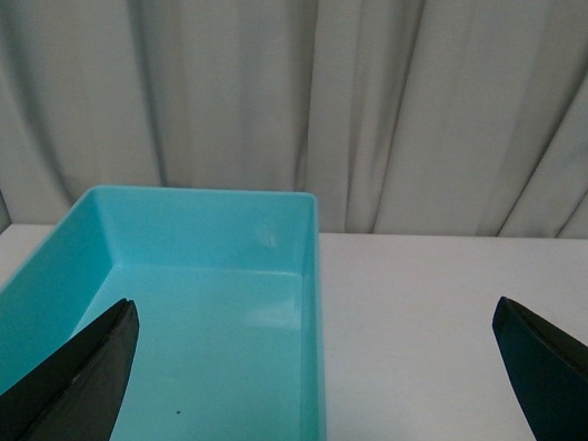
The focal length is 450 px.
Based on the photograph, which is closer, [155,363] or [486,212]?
[155,363]

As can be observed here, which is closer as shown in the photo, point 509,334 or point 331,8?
point 509,334

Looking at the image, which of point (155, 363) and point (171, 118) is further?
point (171, 118)

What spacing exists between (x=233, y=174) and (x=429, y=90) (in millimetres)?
230

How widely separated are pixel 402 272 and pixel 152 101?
1.116 ft

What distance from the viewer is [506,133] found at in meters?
0.489

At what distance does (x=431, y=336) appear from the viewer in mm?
445

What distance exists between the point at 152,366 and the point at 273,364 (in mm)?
107

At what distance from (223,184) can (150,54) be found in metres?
0.164

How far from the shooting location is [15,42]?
16.74 inches

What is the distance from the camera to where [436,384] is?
1.297 ft

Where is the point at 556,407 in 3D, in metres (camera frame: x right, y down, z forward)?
(0.049, 0.035, 0.086)

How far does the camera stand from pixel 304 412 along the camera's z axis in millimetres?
339

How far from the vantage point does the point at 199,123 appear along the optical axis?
47.0cm

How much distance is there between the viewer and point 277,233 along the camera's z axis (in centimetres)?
47.7

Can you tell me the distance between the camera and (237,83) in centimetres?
44.5

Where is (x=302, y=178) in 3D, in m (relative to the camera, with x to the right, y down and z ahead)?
(0.010, -0.050, 0.525)
